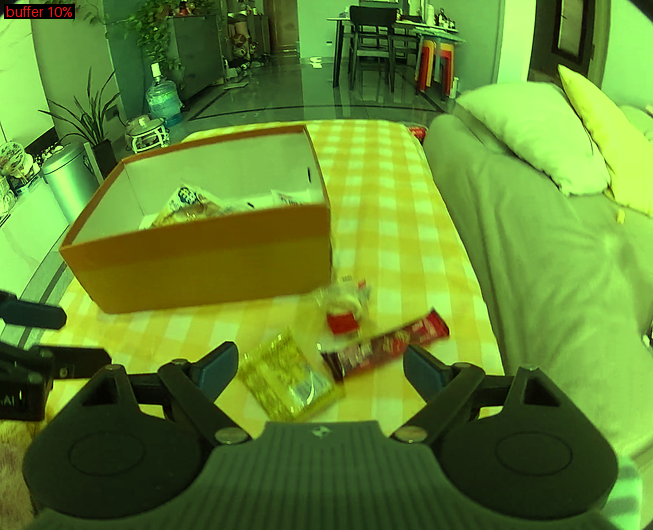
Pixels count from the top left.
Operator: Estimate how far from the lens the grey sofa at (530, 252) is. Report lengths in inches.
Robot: 17.2 inches
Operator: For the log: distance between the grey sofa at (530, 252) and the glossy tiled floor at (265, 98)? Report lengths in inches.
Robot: 103.2 inches
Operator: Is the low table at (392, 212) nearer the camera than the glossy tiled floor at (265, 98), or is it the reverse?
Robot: the low table
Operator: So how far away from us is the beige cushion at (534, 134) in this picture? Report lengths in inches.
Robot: 20.0 inches
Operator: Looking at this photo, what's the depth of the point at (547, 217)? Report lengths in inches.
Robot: 17.5 inches
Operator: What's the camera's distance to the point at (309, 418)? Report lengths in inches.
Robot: 9.4 inches
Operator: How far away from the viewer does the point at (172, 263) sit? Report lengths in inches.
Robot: 10.8 inches
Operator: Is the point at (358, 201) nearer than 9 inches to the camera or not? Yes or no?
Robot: no
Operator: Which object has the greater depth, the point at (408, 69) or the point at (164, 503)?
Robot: the point at (408, 69)
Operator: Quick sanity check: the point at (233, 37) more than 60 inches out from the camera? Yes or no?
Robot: yes
